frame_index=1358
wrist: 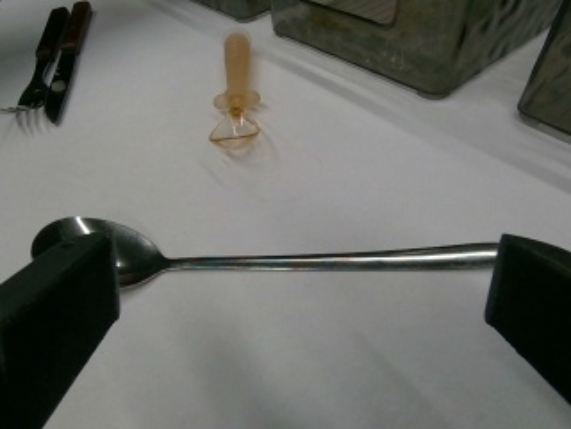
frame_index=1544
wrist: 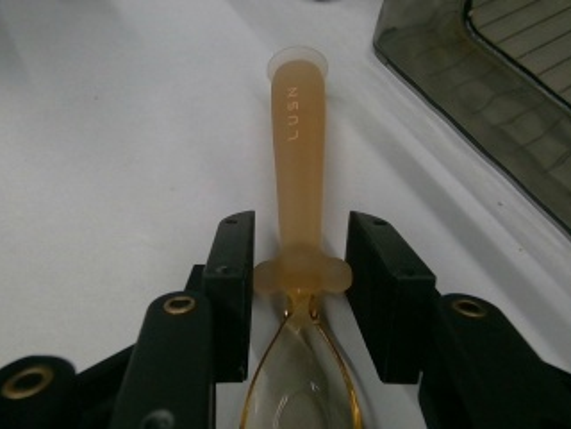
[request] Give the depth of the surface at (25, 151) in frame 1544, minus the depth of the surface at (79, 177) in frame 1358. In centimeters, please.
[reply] -8.0
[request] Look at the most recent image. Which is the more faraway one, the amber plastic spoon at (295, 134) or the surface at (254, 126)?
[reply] surface at (254, 126)
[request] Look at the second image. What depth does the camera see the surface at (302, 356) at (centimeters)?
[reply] 8.5
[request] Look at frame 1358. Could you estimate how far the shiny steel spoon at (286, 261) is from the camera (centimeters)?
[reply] 15.9
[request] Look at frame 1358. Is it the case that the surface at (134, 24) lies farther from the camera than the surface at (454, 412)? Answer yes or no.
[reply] Yes
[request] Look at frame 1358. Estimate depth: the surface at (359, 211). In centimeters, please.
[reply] 17.3
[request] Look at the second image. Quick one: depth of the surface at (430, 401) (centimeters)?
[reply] 6.7
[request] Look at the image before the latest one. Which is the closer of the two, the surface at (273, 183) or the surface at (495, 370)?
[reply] surface at (495, 370)
